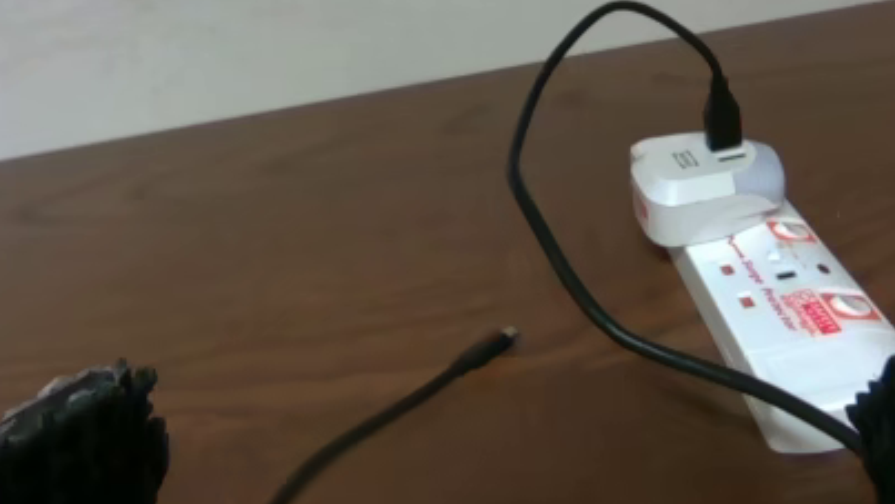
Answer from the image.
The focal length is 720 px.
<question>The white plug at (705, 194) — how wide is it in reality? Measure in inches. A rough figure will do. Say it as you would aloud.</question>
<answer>Three inches.</answer>
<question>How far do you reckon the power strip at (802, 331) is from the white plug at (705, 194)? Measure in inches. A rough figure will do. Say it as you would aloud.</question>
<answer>Three inches.</answer>
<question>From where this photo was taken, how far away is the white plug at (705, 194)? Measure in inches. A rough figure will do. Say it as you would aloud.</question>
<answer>Thirteen inches.</answer>
